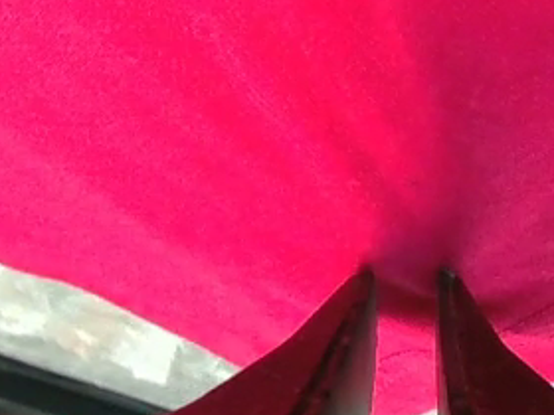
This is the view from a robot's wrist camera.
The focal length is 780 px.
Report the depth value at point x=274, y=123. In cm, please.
~11.4 cm.
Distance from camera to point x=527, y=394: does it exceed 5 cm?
Yes.
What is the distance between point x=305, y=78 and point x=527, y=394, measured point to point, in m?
~0.049 m.
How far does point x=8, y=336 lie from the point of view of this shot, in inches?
~9.7 in.
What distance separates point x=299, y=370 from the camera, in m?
~0.097 m.
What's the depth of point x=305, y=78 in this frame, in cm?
~10.3 cm.
